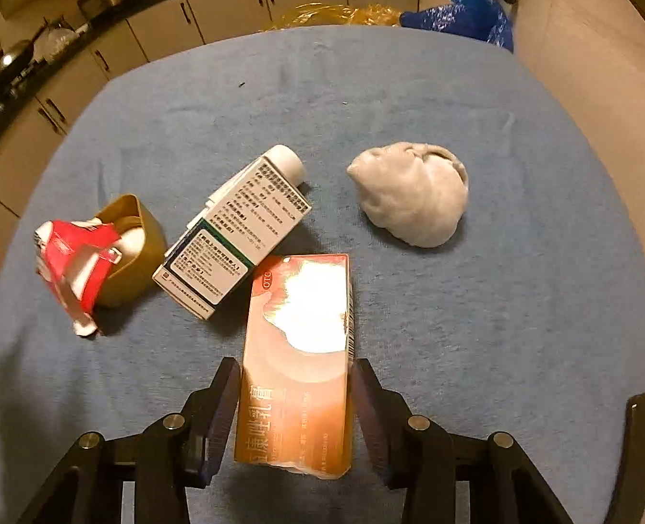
how far the white bottle cap at 286,159 from the spot at pixel 64,149
In metres, please.
0.370m.
distance from camera to the white printed box at 236,231? In metres, please.
0.129m.
Depth-wise, how much farther is the white bottle cap at 286,159 than the orange carton at 298,356? In metres, please.
0.049m.
Which sits further from the lens, the spot at pixel 393,521 or the spot at pixel 64,149?
The spot at pixel 64,149.
How far away from the viewer does the spot at pixel 288,249 sit? In metres, please.
0.174m.
which one is more distant the crumpled grey wad at 414,193 or the spot at pixel 477,252
The spot at pixel 477,252.
What depth does the camera see the spot at pixel 462,314 at? In metres, please.
0.150m.
From the white printed box at 236,231, how far is the torn red packet at 77,264? In metres, please.
0.110m.
